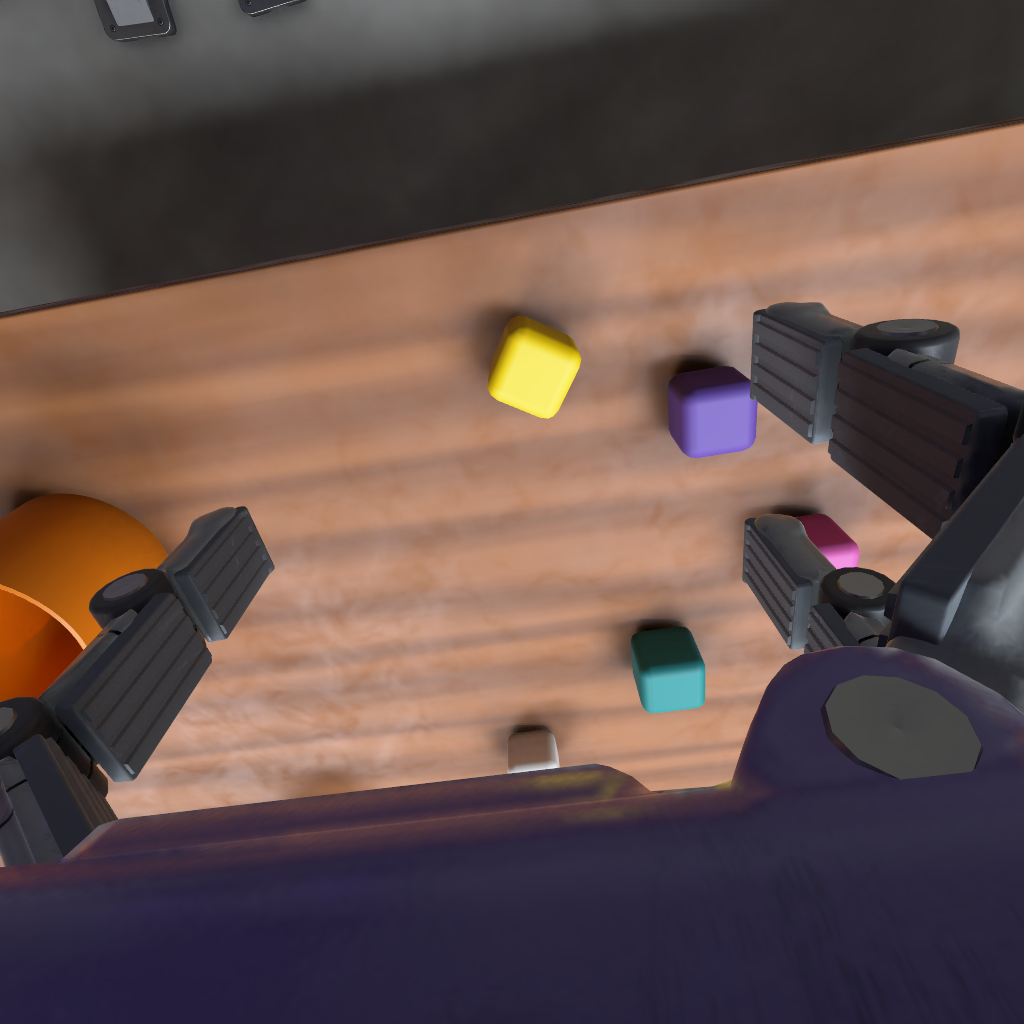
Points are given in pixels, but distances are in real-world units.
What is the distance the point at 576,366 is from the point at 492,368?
0.043 m

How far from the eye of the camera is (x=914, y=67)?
0.874 metres

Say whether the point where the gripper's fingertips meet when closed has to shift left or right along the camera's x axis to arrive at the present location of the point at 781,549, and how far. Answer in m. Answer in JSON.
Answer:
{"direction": "right", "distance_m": 0.069}

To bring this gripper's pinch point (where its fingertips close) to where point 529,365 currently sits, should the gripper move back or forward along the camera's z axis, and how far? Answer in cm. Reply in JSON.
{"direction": "forward", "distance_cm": 12.7}

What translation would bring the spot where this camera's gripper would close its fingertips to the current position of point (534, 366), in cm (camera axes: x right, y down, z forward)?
(1.5, -6.8, 12.7)

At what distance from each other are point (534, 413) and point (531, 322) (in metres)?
0.046

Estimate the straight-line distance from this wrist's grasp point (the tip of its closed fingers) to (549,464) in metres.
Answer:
0.201

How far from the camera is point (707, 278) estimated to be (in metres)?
0.293

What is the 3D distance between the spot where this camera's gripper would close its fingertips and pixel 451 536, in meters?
0.226

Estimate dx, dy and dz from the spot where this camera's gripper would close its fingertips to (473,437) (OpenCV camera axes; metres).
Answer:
(-0.019, -0.041, 0.188)

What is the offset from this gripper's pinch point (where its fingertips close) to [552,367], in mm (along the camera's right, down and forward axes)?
(24, -68, 128)

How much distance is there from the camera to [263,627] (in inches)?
15.98

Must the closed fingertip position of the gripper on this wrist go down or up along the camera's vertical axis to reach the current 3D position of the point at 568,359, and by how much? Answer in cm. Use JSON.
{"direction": "up", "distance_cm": 7.1}

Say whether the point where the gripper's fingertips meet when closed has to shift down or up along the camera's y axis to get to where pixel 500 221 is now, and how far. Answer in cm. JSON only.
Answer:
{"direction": "up", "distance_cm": 14.2}

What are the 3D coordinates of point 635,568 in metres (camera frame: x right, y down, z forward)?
(0.085, 0.039, 0.385)

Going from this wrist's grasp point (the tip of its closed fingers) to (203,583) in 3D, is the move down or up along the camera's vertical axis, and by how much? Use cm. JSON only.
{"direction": "down", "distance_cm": 1.9}

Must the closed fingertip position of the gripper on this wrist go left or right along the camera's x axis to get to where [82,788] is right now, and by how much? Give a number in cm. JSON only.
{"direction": "left", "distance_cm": 5.7}

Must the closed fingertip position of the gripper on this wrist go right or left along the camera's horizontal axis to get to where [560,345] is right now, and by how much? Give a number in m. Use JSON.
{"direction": "right", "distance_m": 0.028}

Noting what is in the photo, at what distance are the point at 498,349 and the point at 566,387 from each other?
4.1cm

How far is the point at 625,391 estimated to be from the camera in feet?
1.058
